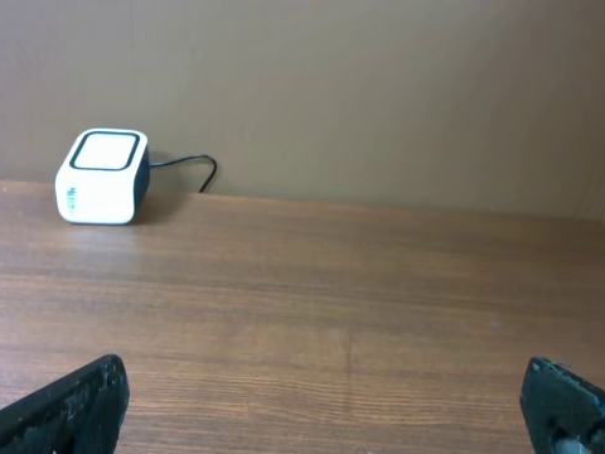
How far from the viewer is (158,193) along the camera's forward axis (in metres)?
0.620

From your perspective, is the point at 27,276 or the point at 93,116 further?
the point at 93,116

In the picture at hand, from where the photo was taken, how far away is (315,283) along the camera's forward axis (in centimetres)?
44.0

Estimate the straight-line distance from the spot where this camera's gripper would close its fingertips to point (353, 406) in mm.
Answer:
231

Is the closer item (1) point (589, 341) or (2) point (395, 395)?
(2) point (395, 395)

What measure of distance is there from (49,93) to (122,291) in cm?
35.8

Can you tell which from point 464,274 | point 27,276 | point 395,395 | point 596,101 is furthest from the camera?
point 596,101

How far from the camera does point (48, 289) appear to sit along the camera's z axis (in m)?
0.403

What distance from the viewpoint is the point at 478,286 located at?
1.499 ft

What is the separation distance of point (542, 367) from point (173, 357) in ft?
0.997

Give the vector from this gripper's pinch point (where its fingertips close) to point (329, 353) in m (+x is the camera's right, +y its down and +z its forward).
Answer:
(0.019, 0.074, 0.254)

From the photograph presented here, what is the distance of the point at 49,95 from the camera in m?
0.589

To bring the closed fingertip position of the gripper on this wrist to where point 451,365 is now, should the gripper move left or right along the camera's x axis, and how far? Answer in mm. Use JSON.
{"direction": "right", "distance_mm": 124}

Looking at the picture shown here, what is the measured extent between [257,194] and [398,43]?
0.987 ft

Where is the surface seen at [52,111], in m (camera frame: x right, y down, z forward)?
(-0.356, -0.165, 0.599)

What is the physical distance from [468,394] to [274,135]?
0.431 m

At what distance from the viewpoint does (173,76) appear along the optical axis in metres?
0.575

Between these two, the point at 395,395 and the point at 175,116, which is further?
the point at 175,116

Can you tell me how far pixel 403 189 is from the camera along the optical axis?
2.100ft

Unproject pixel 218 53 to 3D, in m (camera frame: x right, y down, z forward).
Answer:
(-0.113, -0.236, 0.560)

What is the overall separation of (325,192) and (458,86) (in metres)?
0.248

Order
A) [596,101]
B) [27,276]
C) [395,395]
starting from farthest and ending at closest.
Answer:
[596,101] > [27,276] > [395,395]

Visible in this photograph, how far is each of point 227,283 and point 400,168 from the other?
33.5 cm

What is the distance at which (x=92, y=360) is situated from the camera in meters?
0.328

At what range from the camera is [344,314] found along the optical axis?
39.7 centimetres

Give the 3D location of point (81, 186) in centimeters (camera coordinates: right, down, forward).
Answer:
(-26.1, -4.9, 49.7)

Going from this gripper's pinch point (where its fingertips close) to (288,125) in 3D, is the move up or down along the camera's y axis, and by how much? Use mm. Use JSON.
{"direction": "up", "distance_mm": 183}
